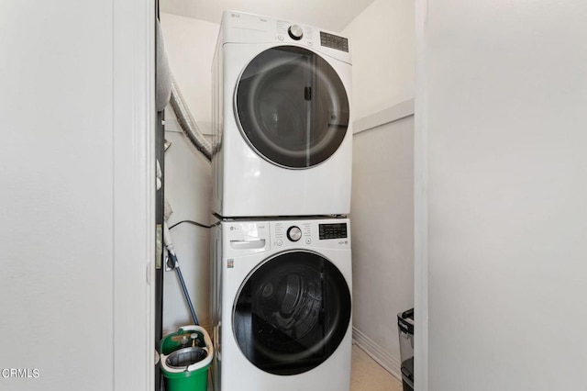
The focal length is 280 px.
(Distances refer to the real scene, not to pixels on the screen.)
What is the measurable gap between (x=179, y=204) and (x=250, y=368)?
119 centimetres

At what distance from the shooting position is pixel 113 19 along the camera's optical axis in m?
0.45

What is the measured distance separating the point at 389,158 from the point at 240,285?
1124 millimetres

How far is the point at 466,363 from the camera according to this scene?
598mm

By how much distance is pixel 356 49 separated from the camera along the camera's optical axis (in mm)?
2061

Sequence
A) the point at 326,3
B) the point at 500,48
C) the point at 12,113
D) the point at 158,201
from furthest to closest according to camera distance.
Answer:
1. the point at 326,3
2. the point at 158,201
3. the point at 500,48
4. the point at 12,113

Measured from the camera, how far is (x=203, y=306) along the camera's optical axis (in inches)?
77.9

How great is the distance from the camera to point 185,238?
197cm

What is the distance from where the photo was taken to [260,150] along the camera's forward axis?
4.16ft

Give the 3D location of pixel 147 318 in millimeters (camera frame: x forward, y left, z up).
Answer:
(481, 253, -212)

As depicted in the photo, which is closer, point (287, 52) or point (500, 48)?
point (500, 48)

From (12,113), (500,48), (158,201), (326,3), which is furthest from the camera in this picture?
(326,3)

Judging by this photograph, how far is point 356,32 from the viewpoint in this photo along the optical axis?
2.05 m

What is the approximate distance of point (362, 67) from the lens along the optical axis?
198cm

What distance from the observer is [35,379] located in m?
0.41

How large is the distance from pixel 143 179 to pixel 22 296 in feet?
0.77

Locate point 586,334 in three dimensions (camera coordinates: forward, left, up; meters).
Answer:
(0.41, -0.43, -0.21)

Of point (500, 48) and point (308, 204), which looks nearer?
point (500, 48)

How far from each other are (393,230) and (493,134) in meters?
1.18

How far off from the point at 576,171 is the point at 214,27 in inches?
89.8

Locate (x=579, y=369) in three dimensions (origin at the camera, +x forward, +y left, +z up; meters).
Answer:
(0.42, -0.43, -0.26)

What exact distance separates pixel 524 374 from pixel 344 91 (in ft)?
4.13

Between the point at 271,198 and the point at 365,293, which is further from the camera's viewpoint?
the point at 365,293
